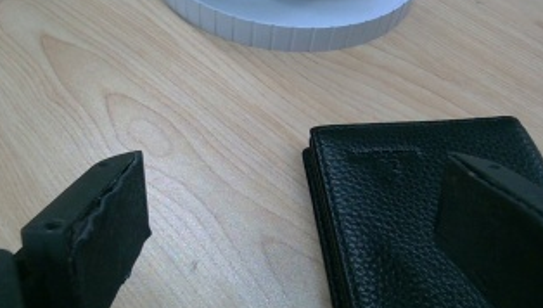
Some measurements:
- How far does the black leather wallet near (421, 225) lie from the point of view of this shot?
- Around 12.7 cm.
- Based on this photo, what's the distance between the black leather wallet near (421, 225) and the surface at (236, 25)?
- Around 12.9 cm, point to point.
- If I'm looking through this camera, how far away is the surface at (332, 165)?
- 13.9 cm, roughly.
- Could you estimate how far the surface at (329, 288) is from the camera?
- Roughly 13.0 cm.
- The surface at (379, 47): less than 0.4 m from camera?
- Yes.
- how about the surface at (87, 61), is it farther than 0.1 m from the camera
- Yes.
